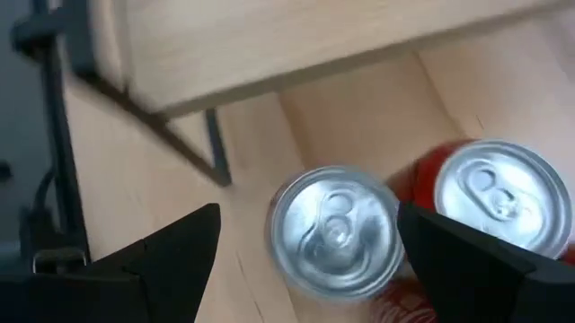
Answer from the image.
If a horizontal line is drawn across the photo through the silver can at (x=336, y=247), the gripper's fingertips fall above it.
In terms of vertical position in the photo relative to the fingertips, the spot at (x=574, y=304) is further down.
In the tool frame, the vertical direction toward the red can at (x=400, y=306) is down.
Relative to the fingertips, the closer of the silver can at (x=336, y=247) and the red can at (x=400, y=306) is the silver can.
